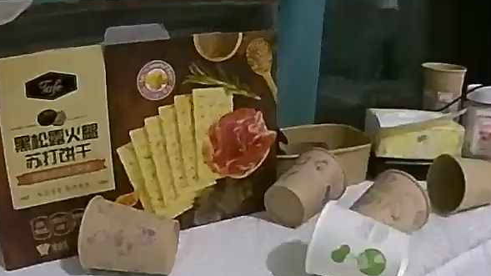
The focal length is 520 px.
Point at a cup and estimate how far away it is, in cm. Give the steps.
Location: (395, 199)
Opposite edges: (369, 187), (428, 212)
Apparent size = sqrt((428 - 369)**2 + (212 - 187)**2) = 64 px
True size ~ 7.0 cm
Depth = focal length * true size / apparent size = 520 * 7.0 / 64 = 56.9 cm
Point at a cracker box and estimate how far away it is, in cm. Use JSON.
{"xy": [163, 124], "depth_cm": 51.3}
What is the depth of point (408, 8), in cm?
142.5
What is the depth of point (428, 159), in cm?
70.5
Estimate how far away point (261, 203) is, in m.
0.62
